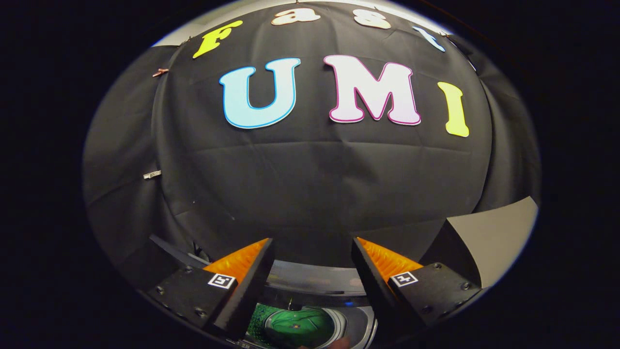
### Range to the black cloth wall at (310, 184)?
It's about 20.7 inches away.

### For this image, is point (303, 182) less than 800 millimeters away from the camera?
yes

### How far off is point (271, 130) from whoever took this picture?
Maybe 19.1 inches.

